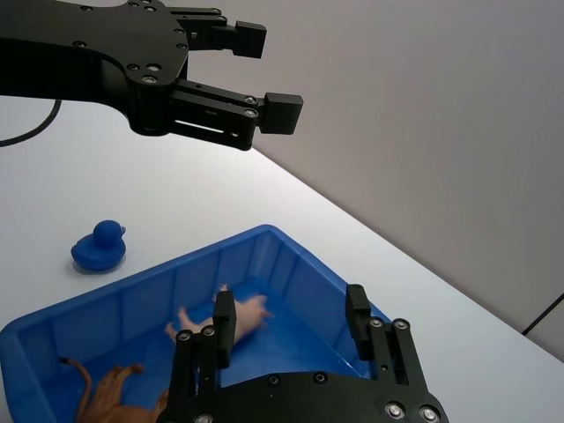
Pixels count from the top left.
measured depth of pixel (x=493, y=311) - 46 centimetres.
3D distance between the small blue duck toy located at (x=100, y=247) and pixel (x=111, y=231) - 2 centimetres.
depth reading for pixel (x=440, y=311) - 43 centimetres.
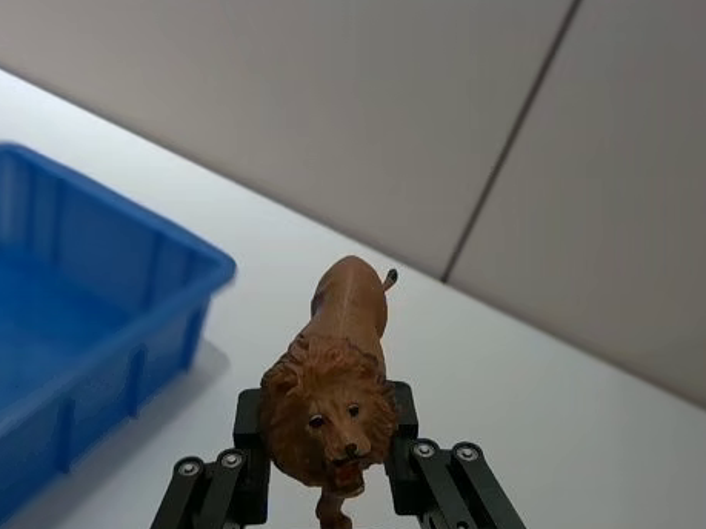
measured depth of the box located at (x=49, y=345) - 33 centimetres.
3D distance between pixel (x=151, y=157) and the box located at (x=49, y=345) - 28 centimetres.
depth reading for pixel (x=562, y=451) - 40 centimetres.
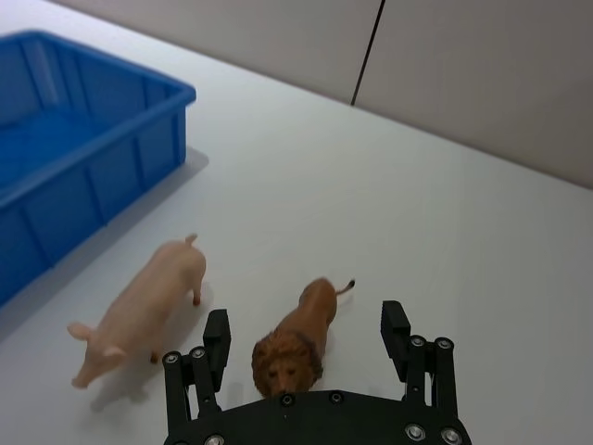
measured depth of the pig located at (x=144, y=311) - 18 centimetres.
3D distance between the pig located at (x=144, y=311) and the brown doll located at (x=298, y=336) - 8 centimetres.
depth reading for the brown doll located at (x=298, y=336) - 18 centimetres.
